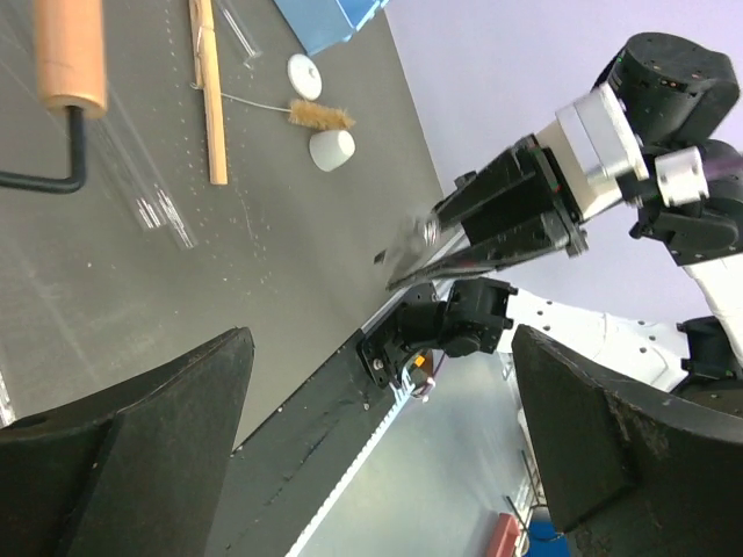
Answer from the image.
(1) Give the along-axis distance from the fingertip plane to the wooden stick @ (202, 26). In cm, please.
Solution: 34.4 cm
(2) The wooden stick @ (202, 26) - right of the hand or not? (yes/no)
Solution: No
